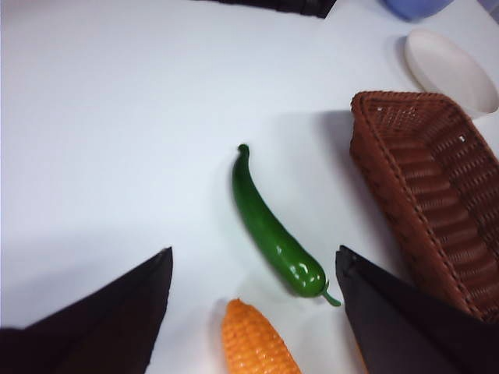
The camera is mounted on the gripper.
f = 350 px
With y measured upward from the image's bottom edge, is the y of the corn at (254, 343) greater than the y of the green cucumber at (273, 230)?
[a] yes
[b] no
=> [b]
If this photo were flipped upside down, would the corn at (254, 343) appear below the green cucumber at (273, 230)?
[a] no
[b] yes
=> [a]
